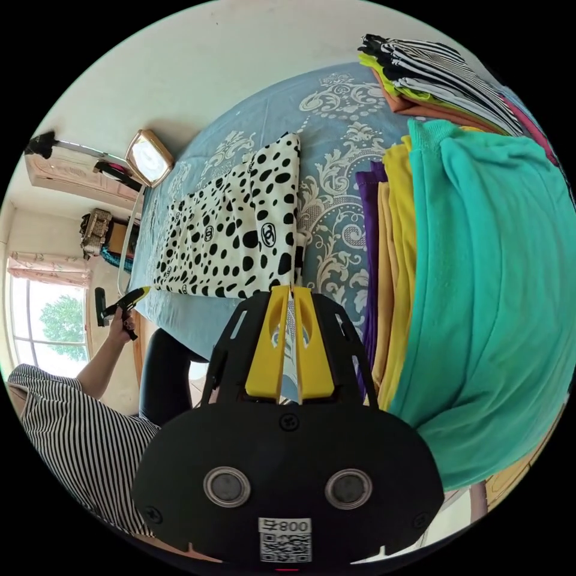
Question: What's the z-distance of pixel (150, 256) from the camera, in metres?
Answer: 0.739 metres

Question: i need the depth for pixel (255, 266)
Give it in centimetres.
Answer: 32.3 centimetres

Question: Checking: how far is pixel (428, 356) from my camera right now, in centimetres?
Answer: 9.3 centimetres

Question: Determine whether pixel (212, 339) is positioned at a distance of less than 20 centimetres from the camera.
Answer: no

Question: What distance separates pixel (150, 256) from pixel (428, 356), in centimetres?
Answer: 112.1 centimetres

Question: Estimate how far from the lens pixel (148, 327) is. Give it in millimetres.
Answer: 2430 millimetres

